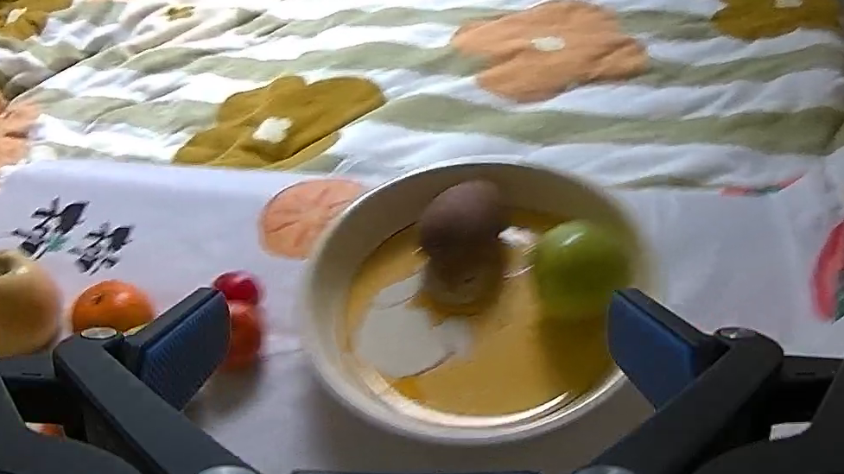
**Question:** For the green apple at column 580, row 262, is its width over 3 centimetres?
**Answer:** Yes.

**Question:** Which is at a greater distance from the camera, the green apple at column 580, row 262 or the small red tomato at column 244, row 289?
**Answer:** Checking the green apple at column 580, row 262 against the small red tomato at column 244, row 289, the farther from the camera turns out to be the small red tomato.

